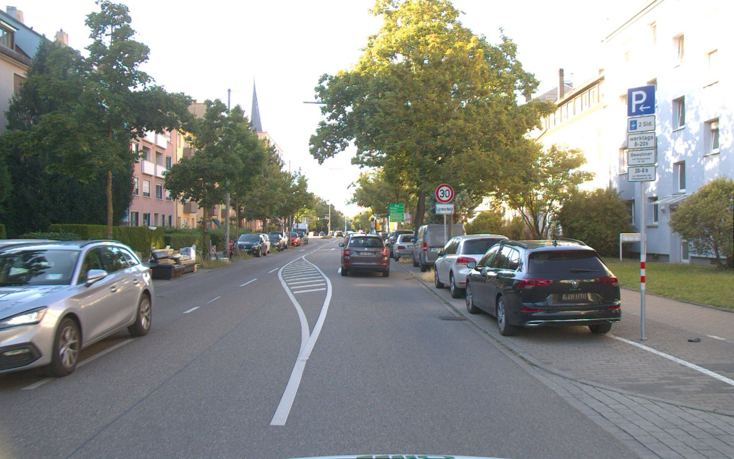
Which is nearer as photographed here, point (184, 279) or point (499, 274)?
point (499, 274)

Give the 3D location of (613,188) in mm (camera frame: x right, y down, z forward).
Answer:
(12542, -1845, 32153)

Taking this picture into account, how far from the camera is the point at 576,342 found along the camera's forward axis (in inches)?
353

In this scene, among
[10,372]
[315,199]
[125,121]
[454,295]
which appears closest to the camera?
[10,372]

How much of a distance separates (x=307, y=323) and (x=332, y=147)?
19.4 m

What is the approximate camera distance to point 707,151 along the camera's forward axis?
85.1 ft

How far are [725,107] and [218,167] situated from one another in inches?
823

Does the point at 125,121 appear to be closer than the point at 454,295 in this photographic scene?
No

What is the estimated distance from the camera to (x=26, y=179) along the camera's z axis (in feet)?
98.9

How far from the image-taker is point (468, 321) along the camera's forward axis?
11.5m

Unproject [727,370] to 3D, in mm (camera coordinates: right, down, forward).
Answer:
(4056, 1569, 7055)

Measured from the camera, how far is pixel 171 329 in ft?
32.5

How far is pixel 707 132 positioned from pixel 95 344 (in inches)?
1019

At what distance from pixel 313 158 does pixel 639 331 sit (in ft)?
73.0

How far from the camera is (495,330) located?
10.3m

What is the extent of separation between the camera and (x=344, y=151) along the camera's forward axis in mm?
29186

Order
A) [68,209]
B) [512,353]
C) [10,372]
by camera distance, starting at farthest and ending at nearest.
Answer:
[68,209], [512,353], [10,372]

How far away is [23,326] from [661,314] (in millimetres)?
10517

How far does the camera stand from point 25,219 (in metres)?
29.6

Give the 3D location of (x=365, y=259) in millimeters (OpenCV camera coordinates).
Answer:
(-266, 1104, 20911)

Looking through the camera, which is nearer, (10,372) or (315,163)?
(10,372)

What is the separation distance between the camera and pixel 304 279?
1966 centimetres

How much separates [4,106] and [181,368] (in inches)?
1227
